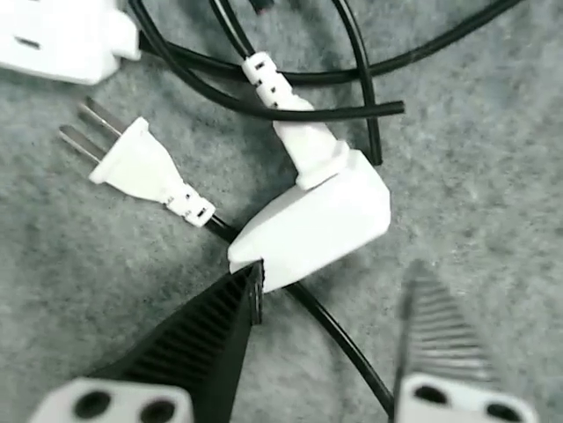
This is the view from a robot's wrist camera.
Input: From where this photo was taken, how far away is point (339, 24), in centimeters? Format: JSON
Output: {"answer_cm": 10.4}
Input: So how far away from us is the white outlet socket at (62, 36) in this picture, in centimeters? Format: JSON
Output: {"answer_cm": 10.4}
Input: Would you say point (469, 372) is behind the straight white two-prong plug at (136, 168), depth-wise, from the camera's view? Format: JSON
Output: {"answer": false}
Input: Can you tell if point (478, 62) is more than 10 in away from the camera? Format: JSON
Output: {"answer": false}
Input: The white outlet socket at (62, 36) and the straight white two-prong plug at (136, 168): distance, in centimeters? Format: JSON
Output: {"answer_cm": 3.9}
